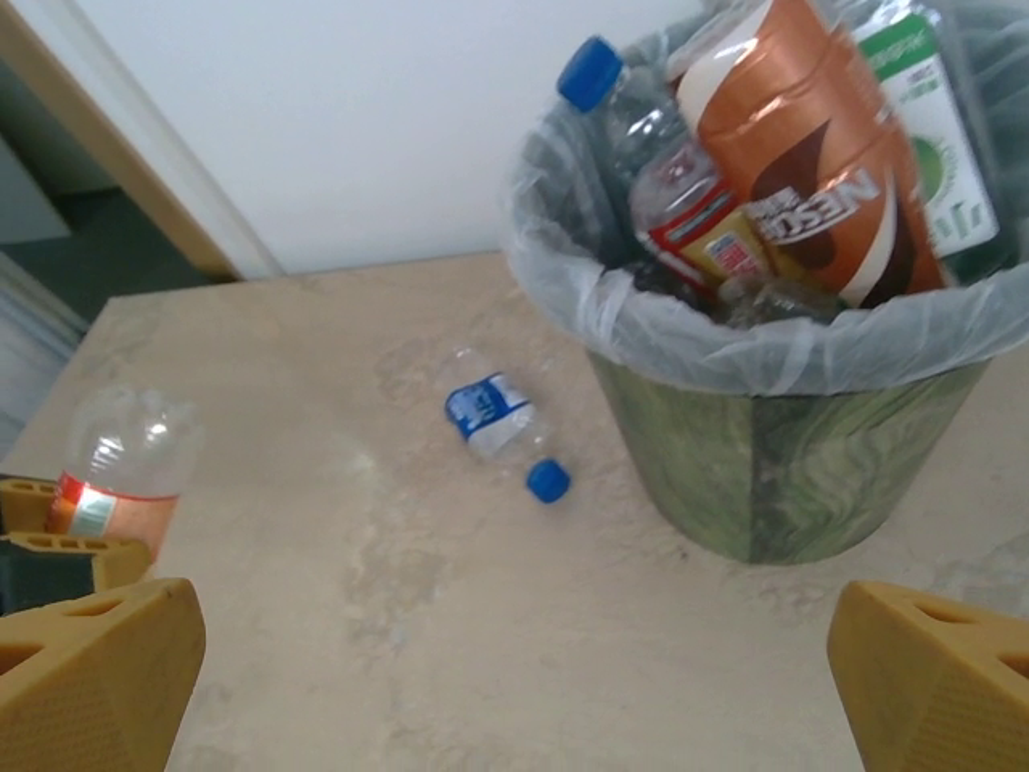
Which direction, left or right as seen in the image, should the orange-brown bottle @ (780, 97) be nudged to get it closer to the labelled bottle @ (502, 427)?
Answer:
Left.
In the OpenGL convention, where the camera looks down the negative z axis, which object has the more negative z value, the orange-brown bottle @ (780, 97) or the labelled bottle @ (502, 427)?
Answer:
The labelled bottle.
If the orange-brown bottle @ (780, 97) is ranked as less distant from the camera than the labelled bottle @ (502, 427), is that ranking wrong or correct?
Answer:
Correct.
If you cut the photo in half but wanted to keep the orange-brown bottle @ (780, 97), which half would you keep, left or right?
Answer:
Right.
